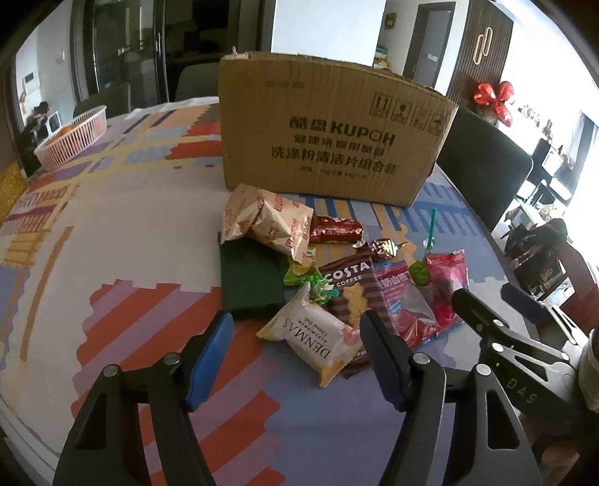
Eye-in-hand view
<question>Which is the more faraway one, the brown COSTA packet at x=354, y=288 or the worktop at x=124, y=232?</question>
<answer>the worktop</answer>
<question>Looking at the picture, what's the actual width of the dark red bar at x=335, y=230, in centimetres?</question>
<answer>about 2.4cm</answer>
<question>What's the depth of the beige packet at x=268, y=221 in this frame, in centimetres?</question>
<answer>about 17.7cm</answer>
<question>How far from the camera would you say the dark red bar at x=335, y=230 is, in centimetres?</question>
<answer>about 20.9cm</answer>
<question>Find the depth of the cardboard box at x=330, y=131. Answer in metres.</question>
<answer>about 0.192m</answer>
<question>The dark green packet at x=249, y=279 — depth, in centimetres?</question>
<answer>about 17.6cm</answer>
